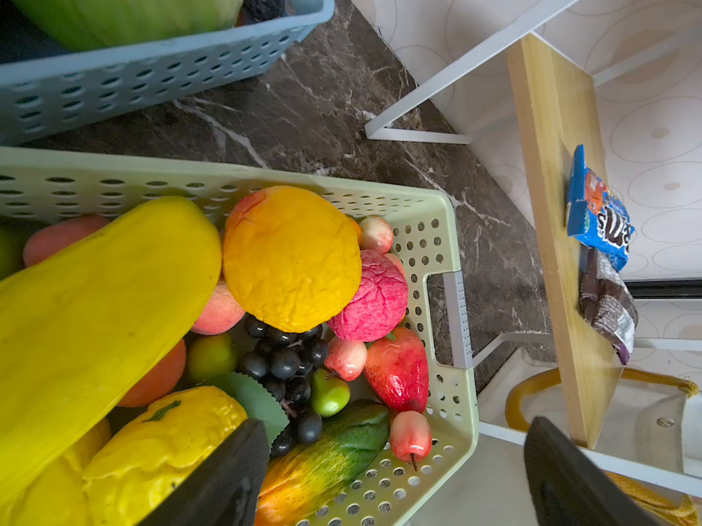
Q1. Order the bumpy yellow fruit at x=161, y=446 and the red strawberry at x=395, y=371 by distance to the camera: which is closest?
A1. bumpy yellow fruit

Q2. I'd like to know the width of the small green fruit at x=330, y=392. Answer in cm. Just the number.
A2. 2.9

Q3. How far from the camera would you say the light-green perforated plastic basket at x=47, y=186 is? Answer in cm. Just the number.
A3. 11.9

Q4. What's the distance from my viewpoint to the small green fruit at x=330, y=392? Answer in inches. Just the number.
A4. 9.2

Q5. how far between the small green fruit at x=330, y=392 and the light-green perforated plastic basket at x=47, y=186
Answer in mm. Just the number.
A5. 186

